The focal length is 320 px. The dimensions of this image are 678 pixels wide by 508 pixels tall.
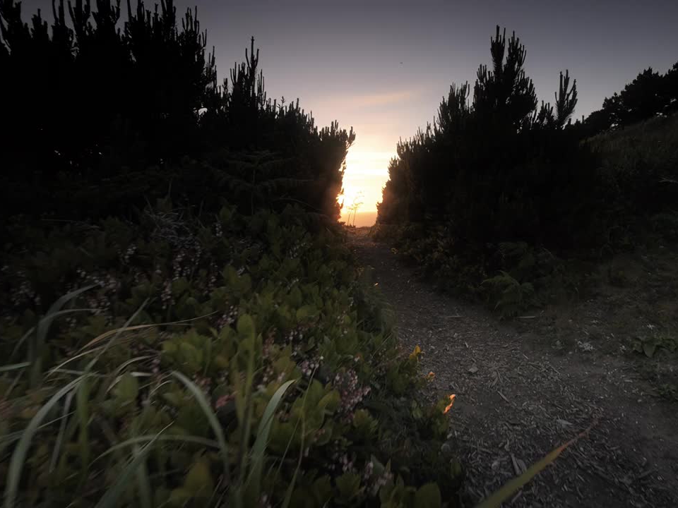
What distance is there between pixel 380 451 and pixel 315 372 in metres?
0.47

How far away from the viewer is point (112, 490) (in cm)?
77

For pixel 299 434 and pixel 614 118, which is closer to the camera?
pixel 299 434

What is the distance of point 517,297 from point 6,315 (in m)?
5.30

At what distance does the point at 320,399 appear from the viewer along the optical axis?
1.27 m

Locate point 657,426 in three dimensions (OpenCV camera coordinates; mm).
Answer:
(2834, 1534, 2500)

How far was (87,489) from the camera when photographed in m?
0.88

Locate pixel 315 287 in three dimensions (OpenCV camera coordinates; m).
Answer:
(-0.15, 0.24, 2.33)

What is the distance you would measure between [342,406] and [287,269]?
54.0 inches

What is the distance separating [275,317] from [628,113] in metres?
17.7

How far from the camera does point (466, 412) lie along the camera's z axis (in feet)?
9.88

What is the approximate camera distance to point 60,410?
1.17 m

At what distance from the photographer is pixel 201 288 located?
219 centimetres

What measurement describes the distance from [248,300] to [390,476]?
4.25ft

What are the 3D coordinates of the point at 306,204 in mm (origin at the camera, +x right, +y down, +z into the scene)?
(-407, -690, 4498)

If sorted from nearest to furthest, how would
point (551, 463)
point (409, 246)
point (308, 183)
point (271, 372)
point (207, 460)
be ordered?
1. point (207, 460)
2. point (271, 372)
3. point (551, 463)
4. point (308, 183)
5. point (409, 246)

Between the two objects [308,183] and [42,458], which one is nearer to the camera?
[42,458]

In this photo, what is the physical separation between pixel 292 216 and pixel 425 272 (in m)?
3.65

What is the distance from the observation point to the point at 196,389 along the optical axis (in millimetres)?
1040

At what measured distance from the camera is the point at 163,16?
5.06m

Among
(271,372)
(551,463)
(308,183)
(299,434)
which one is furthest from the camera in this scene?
(308,183)

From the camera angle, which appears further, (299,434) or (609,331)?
(609,331)

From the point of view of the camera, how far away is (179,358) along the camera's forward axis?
4.50ft
